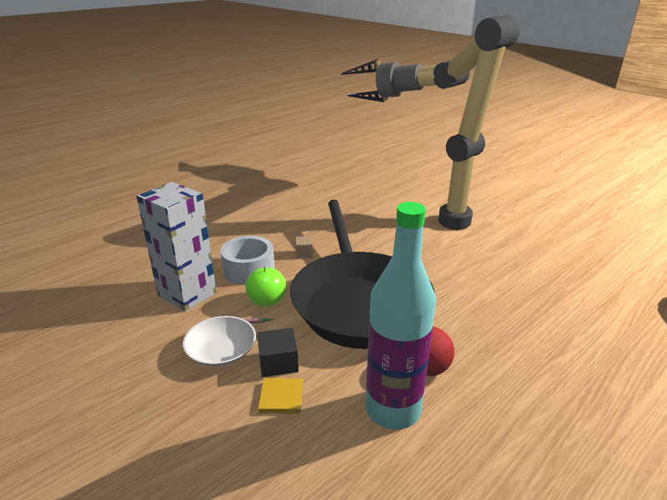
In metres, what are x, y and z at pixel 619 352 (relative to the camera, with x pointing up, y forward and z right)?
(-0.157, 0.796, 0.440)

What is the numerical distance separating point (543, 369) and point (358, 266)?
0.36 m

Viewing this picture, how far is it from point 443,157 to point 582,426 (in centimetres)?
96.5

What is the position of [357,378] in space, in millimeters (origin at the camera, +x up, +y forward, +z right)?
(-186, 746, 34)

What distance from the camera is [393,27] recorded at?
366.4cm

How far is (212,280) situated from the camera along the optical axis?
90.4 cm

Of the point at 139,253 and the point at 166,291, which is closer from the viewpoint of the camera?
the point at 166,291

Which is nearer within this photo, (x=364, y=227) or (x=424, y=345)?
(x=424, y=345)

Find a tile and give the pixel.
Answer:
[281,396]

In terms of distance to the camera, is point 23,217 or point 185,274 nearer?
point 185,274

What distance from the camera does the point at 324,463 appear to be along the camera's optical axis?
625 mm

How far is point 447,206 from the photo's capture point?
1.13 m

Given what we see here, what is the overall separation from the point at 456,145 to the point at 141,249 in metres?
0.67

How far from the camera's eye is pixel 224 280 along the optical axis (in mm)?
958

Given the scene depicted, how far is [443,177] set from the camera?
1.37 meters

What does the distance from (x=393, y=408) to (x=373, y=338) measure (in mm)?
103

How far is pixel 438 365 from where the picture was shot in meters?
0.71

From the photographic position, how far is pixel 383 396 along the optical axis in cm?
64.4
